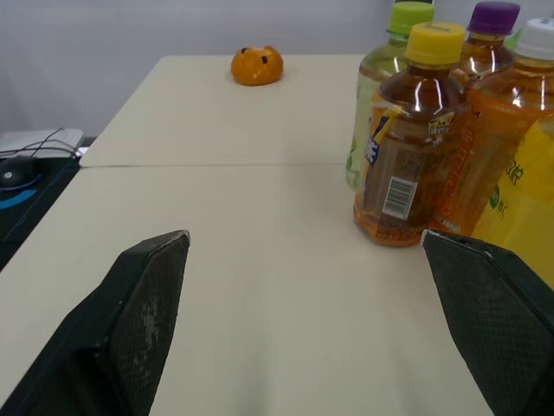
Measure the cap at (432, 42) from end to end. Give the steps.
True span ≈ 2.9 cm
Endpoints: (408, 39), (462, 46)
Apparent span = √((462 - 408)² + (46 - 39)²) = 54 px
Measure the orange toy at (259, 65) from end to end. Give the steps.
True span ≈ 8.4 cm
Endpoints: (231, 68), (283, 64)
Apparent span = √((283 - 231)² + (68 - 64)²) = 52 px
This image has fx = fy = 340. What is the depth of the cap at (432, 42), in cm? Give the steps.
Distance from the camera = focal length × true span / apparent span = 340 × 2.9 / 54 = 18.3 cm
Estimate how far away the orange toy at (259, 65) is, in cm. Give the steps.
Distance from the camera = focal length × true span / apparent span = 340 × 8.4 / 52 = 54.9 cm
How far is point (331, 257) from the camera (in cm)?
26.1
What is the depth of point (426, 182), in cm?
23.0
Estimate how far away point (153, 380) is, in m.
0.072
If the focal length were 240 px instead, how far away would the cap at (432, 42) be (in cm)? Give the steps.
Distance from the camera = focal length × true span / apparent span = 240 × 2.9 / 54 = 12.9 cm
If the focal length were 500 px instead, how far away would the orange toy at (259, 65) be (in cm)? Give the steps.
Distance from the camera = focal length × true span / apparent span = 500 × 8.4 / 52 = 80.8 cm
